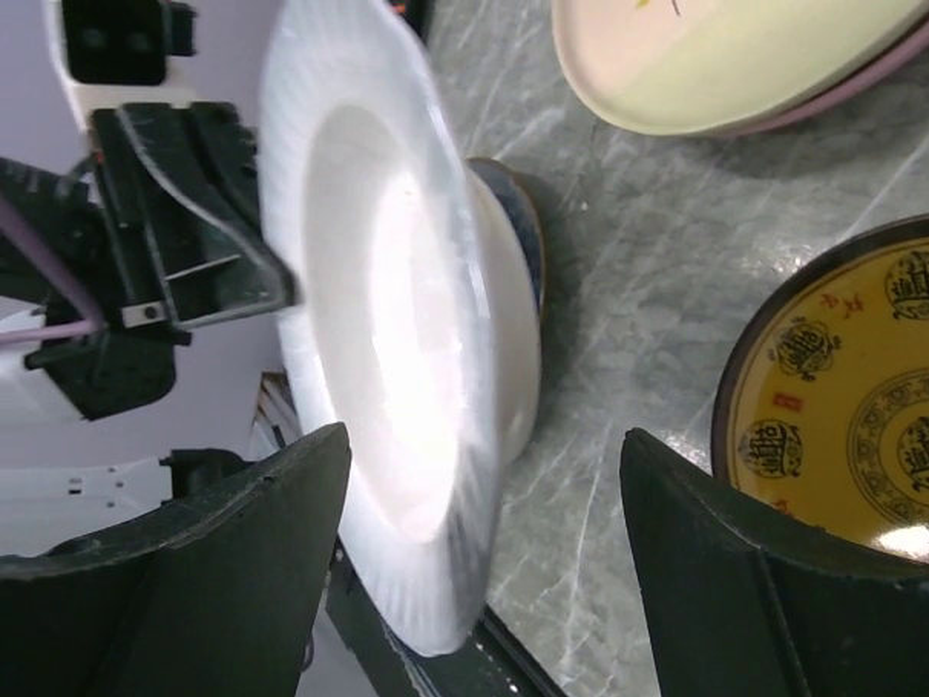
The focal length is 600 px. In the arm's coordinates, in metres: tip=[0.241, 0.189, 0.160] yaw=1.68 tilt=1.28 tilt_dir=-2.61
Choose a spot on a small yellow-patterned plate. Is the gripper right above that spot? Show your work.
Small yellow-patterned plate: pixel (846, 422)
Spot straight below the gripper: (783, 454)
Gap right in the image ≈ 0.022 m
Gap up in the image ≈ 0.011 m
Image right, in the arm's axes = (cos(yaw), sin(yaw)) = (cos(1.68), sin(1.68)) = (-0.109, 0.994)
Image up, in the arm's axes = (-sin(yaw), cos(yaw)) = (-0.994, -0.109)
Move = gap right × image right + gap up × image up = 0.022 × (-0.109, 0.994) + 0.011 × (-0.994, -0.109) = (-0.013, 0.021) m
Target = tip + move = (0.241, 0.189) + (-0.013, 0.021) = (0.228, 0.210) m
Distance to move = √((-0.013)² + 0.021²) = 0.025 m
Lined up (within 0.02 m)? 0.025 ≥ 0.02, so no
